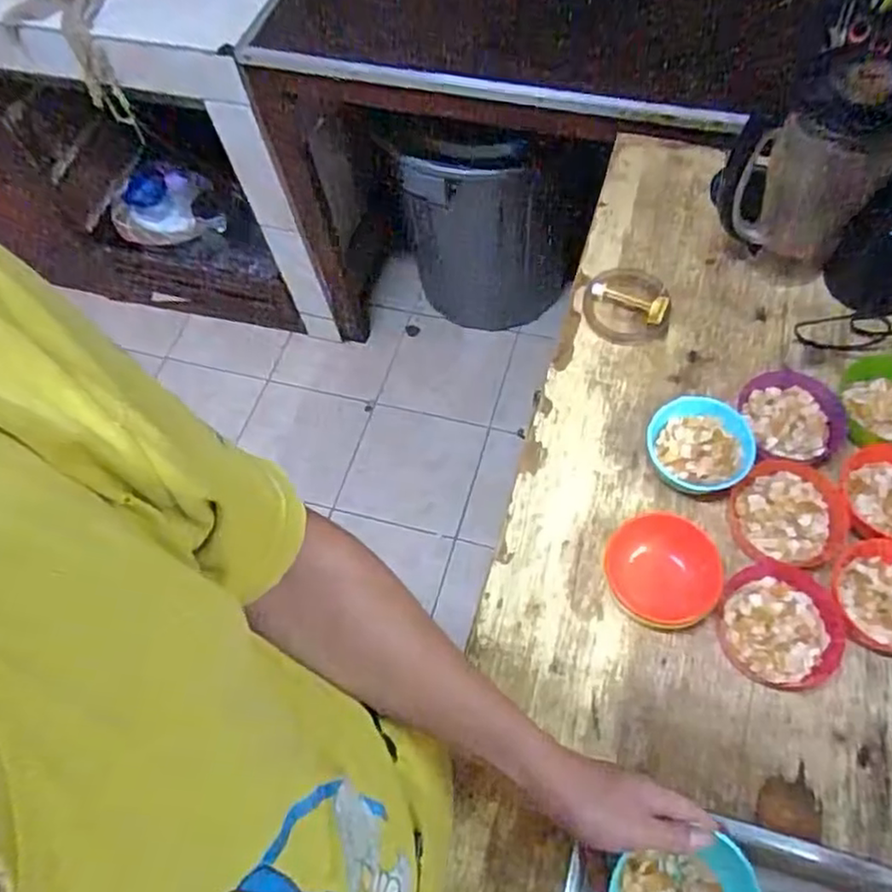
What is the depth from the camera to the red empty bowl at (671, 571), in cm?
70.5
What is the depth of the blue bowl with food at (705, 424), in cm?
77.0
